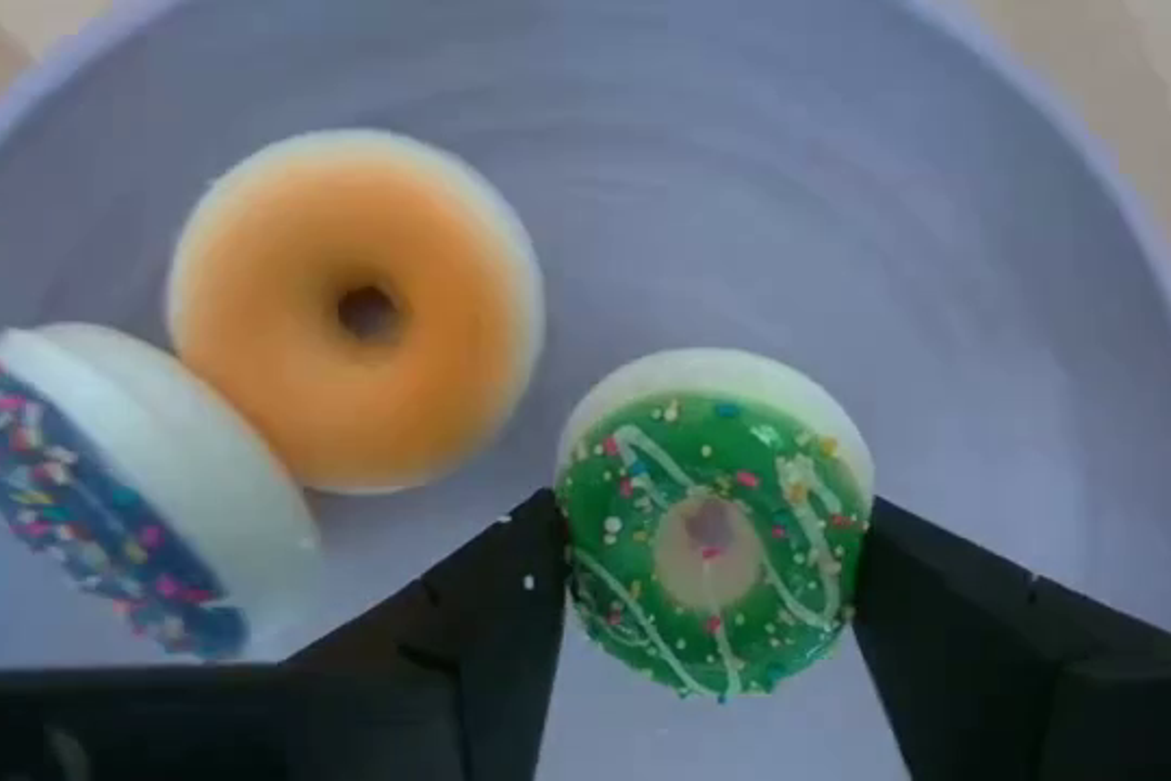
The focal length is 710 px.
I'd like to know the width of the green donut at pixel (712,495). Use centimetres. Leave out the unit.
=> 3.7
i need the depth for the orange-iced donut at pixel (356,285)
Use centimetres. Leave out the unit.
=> 9.1
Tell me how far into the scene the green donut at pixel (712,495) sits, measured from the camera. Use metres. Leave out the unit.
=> 0.087
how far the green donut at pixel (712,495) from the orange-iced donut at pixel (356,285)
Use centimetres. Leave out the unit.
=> 5.3
